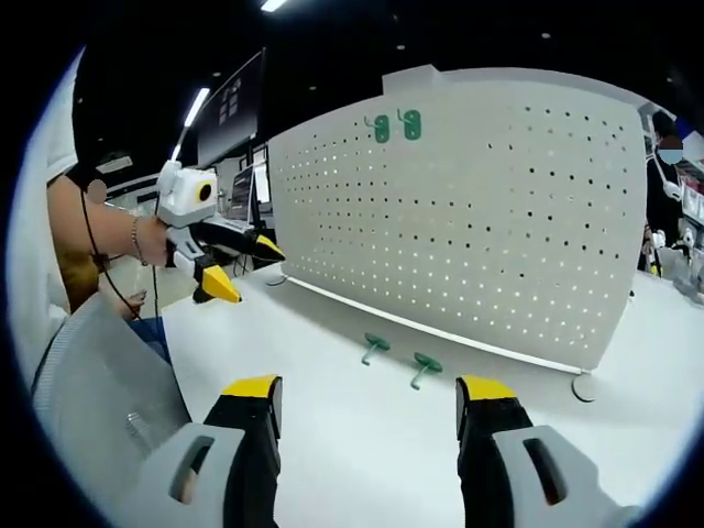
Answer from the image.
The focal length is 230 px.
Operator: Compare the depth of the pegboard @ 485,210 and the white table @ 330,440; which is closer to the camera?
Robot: the white table
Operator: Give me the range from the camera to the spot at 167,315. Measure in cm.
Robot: 42.0 cm
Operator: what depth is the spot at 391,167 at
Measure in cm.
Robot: 31.5 cm
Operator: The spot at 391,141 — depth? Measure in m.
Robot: 0.299 m
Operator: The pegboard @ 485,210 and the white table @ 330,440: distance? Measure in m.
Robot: 0.315 m
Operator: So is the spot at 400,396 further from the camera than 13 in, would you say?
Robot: no
